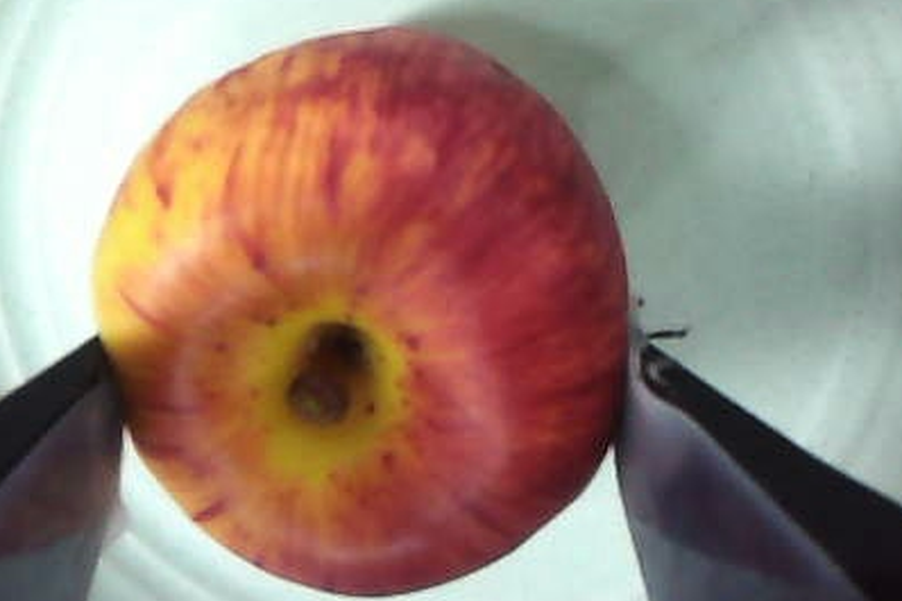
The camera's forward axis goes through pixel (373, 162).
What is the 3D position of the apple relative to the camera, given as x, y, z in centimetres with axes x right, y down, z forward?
(-0.1, 1.5, 10.9)
